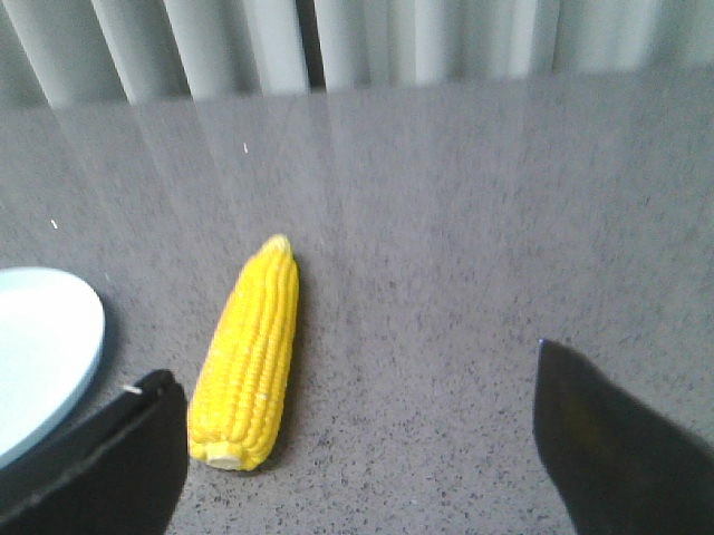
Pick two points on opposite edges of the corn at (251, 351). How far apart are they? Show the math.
Real size: about 4.9 cm
Endpoints: (211, 343), (291, 359)
Size in pixels = sqrt((291 - 211)^2 + (359 - 343)^2) = 82 px
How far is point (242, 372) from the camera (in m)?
0.306
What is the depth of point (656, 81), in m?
0.626
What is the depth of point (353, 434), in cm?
32.3
